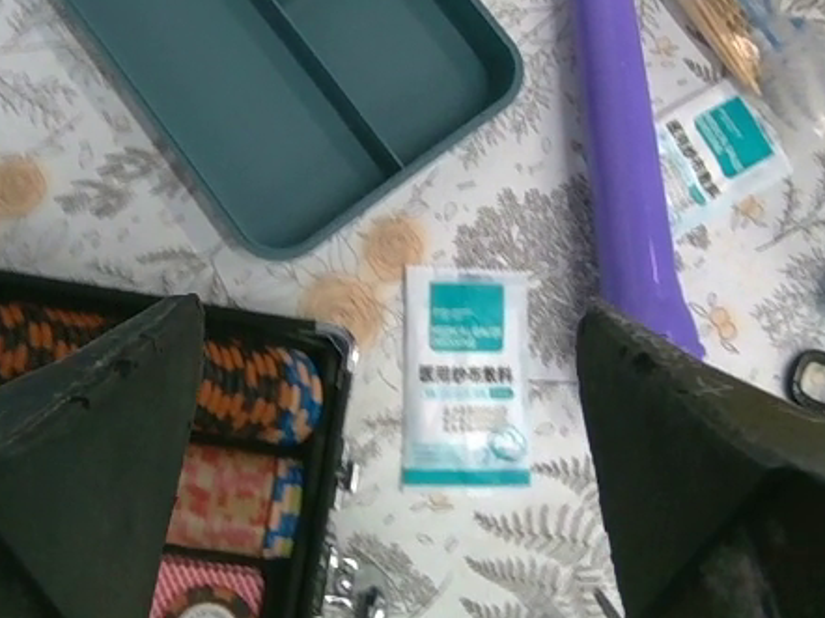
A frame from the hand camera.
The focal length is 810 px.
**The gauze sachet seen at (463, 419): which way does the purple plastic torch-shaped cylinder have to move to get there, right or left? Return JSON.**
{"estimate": "left"}

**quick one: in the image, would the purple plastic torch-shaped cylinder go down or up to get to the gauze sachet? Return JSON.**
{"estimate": "down"}

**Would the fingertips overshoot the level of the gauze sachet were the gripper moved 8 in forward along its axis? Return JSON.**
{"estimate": true}

